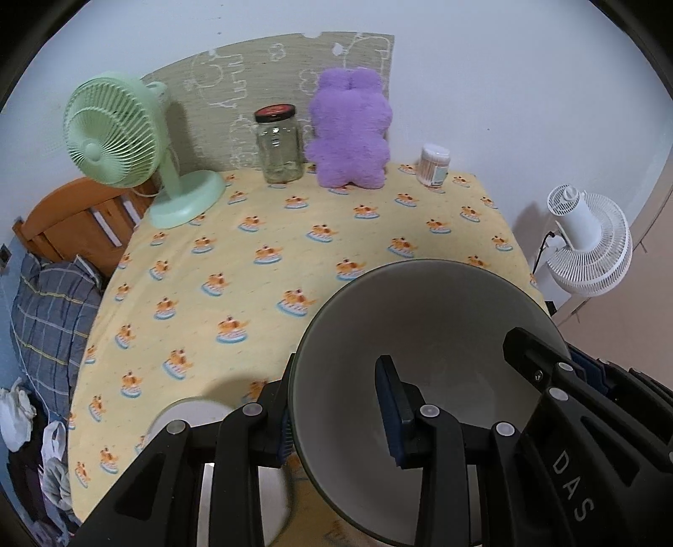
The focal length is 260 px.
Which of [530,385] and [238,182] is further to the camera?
[238,182]

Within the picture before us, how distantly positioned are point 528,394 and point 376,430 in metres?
0.081

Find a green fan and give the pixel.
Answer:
(122,139)

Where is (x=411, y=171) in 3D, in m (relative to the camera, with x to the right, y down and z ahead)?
(0.144, -0.245, 0.463)

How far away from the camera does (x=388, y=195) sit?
0.412 metres

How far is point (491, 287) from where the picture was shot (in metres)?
0.112

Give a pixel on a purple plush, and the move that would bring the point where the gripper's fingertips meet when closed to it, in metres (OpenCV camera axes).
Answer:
(351, 131), offset (0.020, -0.285, 0.211)

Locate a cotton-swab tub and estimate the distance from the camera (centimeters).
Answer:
[434,164], 39.4 centimeters

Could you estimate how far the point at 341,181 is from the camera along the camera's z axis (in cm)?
40.7

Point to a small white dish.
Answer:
(189, 415)

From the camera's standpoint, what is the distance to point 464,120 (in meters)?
0.391

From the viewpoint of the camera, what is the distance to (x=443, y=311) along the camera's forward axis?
4.91 inches

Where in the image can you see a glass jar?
(278, 143)

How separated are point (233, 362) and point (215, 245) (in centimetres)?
18.8

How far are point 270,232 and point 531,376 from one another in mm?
353

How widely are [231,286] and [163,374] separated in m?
0.142

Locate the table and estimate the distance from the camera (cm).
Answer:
(337,219), 37.5 cm

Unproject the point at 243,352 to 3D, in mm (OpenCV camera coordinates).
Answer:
(-104, 64, 262)

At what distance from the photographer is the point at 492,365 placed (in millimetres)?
120

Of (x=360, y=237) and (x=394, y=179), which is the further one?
(x=394, y=179)

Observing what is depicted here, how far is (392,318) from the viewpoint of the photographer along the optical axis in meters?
0.122

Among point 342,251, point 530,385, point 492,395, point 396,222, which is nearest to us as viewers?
point 530,385

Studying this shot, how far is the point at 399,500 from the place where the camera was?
3.09 inches
